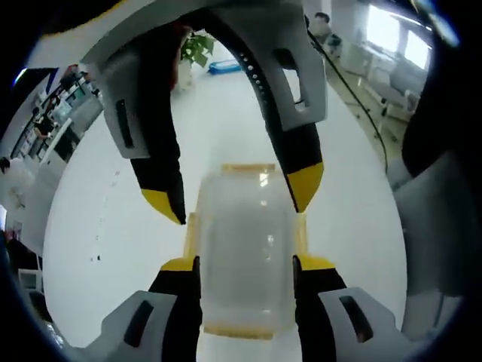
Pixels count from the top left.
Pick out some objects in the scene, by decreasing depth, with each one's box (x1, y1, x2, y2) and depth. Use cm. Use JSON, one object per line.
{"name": "blue plastic object", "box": [208, 60, 241, 75], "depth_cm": 50.4}
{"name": "clear plastic container", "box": [197, 170, 296, 339], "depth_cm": 21.5}

